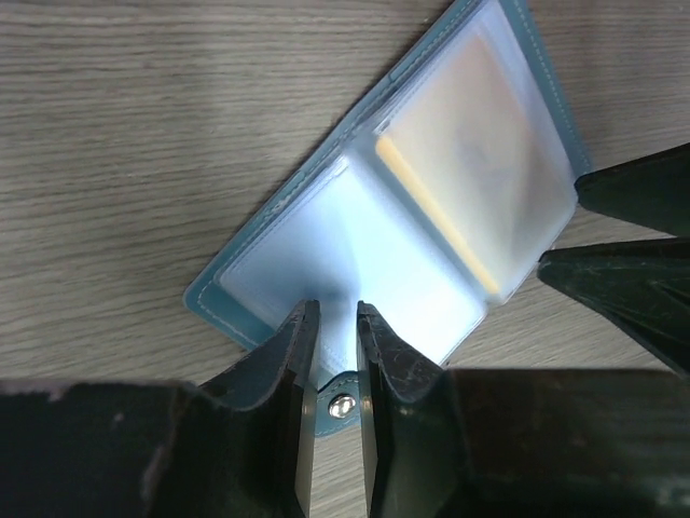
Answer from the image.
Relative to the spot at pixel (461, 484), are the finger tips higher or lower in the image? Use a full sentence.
In the image, the finger tips appear higher than the spot at pixel (461, 484).
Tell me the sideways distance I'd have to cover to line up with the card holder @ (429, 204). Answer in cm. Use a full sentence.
The lateral shift required before the jaws line up with the card holder @ (429, 204) is 3.3 centimetres to the right.
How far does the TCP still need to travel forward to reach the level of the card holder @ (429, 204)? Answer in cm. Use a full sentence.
Looking down the gripper's axis, the fingertips are behind the card holder @ (429, 204) by 3.0 centimetres.
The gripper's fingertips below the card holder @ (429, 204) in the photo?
Yes.
